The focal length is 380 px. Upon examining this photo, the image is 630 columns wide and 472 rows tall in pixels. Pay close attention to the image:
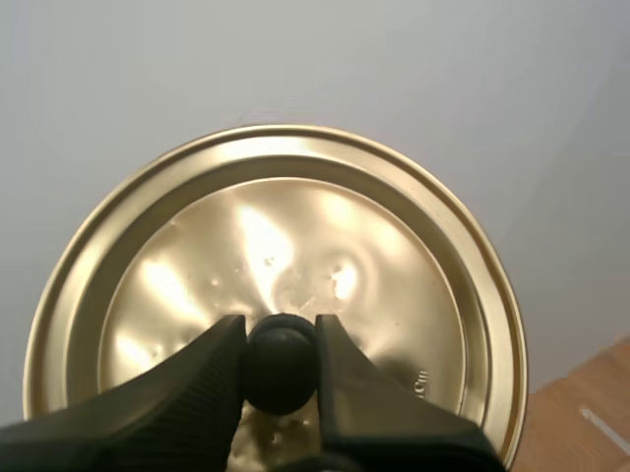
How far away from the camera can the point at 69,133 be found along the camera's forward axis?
29.1 centimetres

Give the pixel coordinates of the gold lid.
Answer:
[277,285]

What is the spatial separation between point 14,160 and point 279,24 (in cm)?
22.9

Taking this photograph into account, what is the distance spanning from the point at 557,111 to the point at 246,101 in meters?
0.35

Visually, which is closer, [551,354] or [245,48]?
[245,48]

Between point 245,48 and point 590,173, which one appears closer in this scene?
point 245,48

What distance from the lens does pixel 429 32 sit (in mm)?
347

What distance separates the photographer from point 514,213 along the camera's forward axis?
1.554 feet

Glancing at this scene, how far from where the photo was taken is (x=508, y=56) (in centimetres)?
38.1

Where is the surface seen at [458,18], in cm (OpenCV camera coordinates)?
(12.6, -20.1, 35.0)

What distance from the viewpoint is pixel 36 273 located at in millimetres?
317

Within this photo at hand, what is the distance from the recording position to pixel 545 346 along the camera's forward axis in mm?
605

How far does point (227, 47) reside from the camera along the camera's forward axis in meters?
0.30

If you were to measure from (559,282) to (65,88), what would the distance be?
2.049 ft

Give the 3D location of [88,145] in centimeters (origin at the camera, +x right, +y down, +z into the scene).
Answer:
(-18.3, -7.1, 29.7)

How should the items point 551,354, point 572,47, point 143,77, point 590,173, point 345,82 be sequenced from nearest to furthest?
point 143,77, point 345,82, point 572,47, point 590,173, point 551,354

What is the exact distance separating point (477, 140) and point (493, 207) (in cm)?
9.2

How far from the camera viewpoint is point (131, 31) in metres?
0.27
